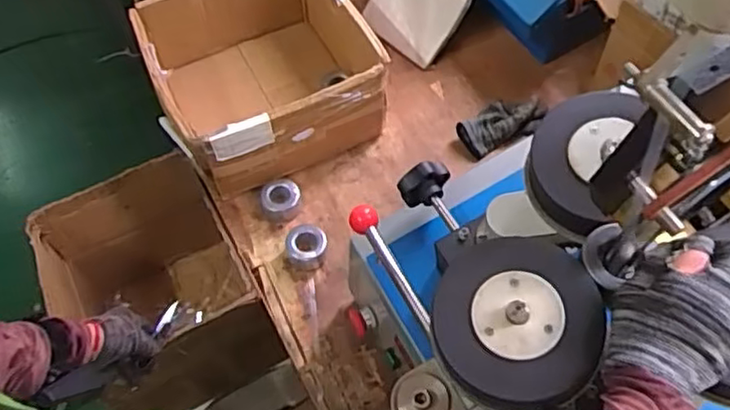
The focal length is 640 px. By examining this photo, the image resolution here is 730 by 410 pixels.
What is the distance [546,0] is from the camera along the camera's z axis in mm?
1029

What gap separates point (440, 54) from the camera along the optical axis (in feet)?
3.86

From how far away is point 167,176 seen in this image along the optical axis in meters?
1.09

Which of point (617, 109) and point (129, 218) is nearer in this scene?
point (617, 109)

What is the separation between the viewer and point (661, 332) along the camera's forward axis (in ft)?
1.46

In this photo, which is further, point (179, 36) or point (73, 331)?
point (179, 36)

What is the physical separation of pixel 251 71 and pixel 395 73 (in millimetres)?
264

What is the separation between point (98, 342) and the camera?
68.8 centimetres

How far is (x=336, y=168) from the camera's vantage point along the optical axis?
1069mm

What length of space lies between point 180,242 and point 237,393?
1.057ft

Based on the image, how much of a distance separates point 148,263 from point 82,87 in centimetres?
98.7

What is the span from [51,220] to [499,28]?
850mm

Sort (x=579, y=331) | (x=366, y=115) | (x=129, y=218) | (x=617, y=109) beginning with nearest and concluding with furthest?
1. (x=579, y=331)
2. (x=617, y=109)
3. (x=366, y=115)
4. (x=129, y=218)

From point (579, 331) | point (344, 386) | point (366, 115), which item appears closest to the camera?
point (579, 331)

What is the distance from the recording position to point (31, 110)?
1.99 metres

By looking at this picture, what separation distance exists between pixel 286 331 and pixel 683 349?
0.61m

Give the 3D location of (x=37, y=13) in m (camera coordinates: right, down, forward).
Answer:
(-1.072, -0.626, 2.100)

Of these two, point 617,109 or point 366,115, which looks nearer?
point 617,109

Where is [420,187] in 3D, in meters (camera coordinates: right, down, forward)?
(0.065, -0.021, 0.751)

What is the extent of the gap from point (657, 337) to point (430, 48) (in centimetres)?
81.7

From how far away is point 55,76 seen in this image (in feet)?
6.58

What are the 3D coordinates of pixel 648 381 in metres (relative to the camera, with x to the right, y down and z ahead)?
(0.192, 0.120, 0.436)

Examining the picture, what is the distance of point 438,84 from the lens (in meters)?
1.16
